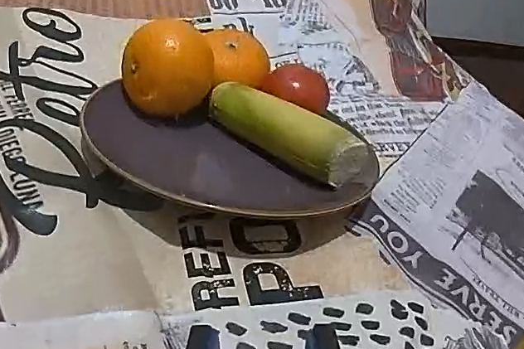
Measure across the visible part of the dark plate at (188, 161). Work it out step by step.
Actual size: about 17.3 cm
Edge pixels: (80, 124), (364, 199)
Size in the image = sqrt((364 - 80)^2 + (199 - 124)^2) = 294 px
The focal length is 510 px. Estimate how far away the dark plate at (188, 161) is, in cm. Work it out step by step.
Distance = focal length * actual size / size in the image = 510 * 17.3 / 294 = 30.0 cm
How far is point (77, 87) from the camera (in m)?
0.365
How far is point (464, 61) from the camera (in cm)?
189.6
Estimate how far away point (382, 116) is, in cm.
40.6
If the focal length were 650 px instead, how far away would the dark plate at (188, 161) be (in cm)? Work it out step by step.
Distance = focal length * actual size / size in the image = 650 * 17.3 / 294 = 38.2 cm
